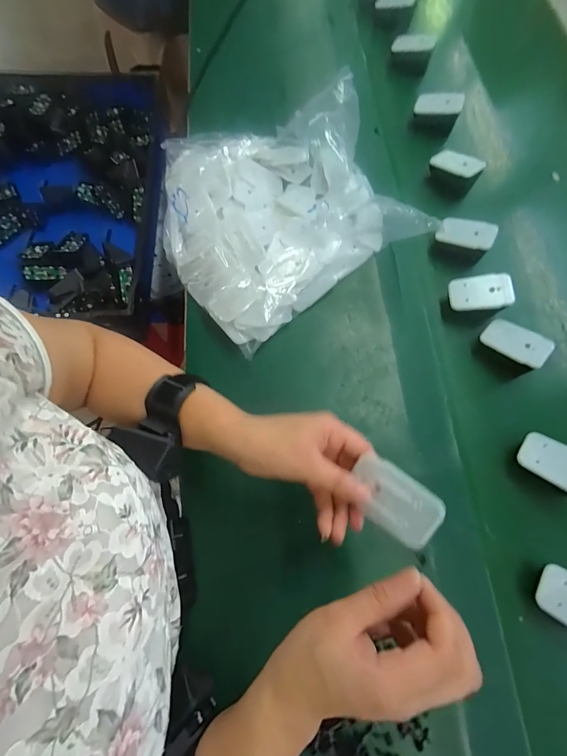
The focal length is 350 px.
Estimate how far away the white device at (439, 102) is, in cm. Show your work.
Edges: (414, 104), (464, 103)
Real size ~ 7.6 cm
Apparent size = sqrt((464 - 414)**2 + (104 - 103)**2) = 50 px
Distance from the camera = focal length * real size / apparent size = 350 * 7.6 / 50 = 53.2 cm
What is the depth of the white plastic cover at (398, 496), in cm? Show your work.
Edges: (352, 469), (437, 530)
Real size ~ 7.9 cm
Apparent size = sqrt((437 - 352)**2 + (530 - 469)**2) = 105 px
Distance from the camera = focal length * real size / apparent size = 350 * 7.9 / 105 = 26.3 cm
